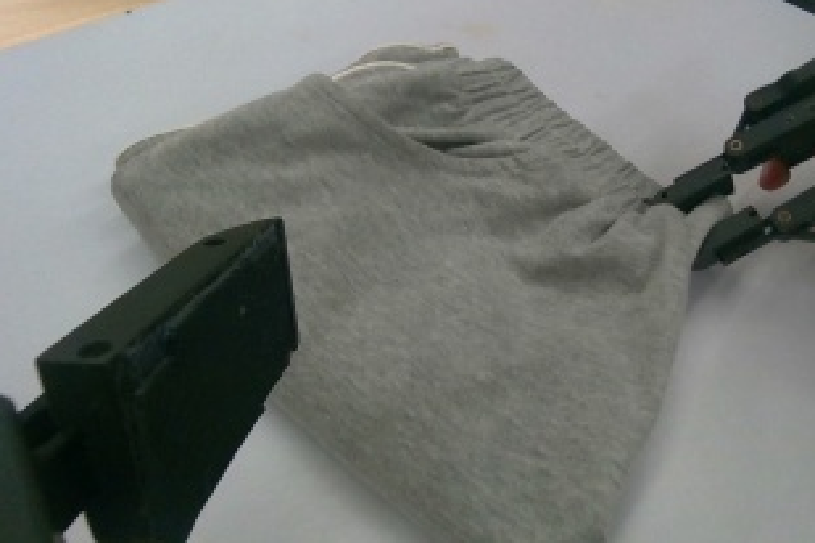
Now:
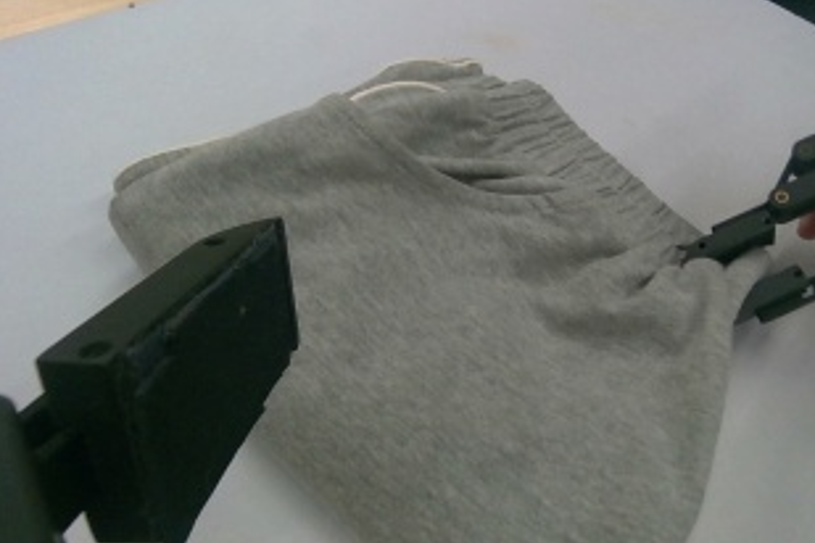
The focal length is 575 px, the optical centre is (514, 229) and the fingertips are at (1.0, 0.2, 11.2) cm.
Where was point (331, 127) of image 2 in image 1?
[311, 103]
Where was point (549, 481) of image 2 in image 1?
[520, 404]
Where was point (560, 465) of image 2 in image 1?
[530, 390]
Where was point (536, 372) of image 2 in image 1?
[508, 314]
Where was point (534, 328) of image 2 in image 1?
[507, 277]
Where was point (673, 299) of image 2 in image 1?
[634, 240]
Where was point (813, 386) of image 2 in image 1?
[772, 317]
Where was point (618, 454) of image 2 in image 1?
[583, 378]
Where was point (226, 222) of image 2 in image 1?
[218, 192]
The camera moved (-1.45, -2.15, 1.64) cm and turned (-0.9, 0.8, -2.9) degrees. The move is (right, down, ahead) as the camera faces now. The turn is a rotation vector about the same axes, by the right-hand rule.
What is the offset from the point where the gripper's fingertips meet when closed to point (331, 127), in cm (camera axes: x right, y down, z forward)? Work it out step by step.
Match in image 1: (311, 103)
Lens distortion: small
Without the rotation = (311, 103) rotated by (0.9, -0.8, 2.9) degrees = (308, 82)
Shift in y = 82 - 127 = -45 px
Pixels from centre = 82 - 229 = -147 px
Depth = (focal length * move down - pixels from centre * move ahead) / shift = (575 * (-2.15) - (-147) * 1.64) / (-45) = (-1236.25 - (-241.08)) / (-45) = -995.17 / (-45) = 22.1 cm
Right of the camera = (x - centre x) * depth / focal length = (331 - 514) * 22.1 / 575 = -7.0 cm
Down from the camera = (y - centre y) * depth / focal length = (127 - 229) * 22.1 / 575 = -3.9 cm
From the fingertips = (right, down, depth) - fingertips = (-7.0, -3.9, 22.1) - (1.0, 0.2, 11.2) = (-8.0, -4.1, 10.9) cm
Between the fingers? no
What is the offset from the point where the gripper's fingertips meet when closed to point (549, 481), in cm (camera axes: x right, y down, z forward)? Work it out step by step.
Match in image 1: (520, 404)
Lens distortion: small
Without the rotation = (520, 404) rotated by (0.9, -0.8, 2.9) degrees = (503, 394)
Shift in y = 394 - 481 = -87 px
Pixels from centre = 394 - 229 = 165 px
Depth = (focal length * move down - pixels from centre * move ahead) / shift = (575 * (-2.15) - 165 * 1.64) / (-87) = (-1236.25 - 270.6) / (-87) = -1506.85 / (-87) = 17.3 cm
Right of the camera = (x - centre x) * depth / focal length = (549 - 514) * 17.3 / 575 = 1.1 cm
Down from the camera = (y - centre y) * depth / focal length = (481 - 229) * 17.3 / 575 = 7.6 cm
From the fingertips = (right, down, depth) - fingertips = (1.1, 7.6, 17.3) - (1.0, 0.2, 11.2) = (0.1, 7.4, 6.1) cm
Between the fingers? no
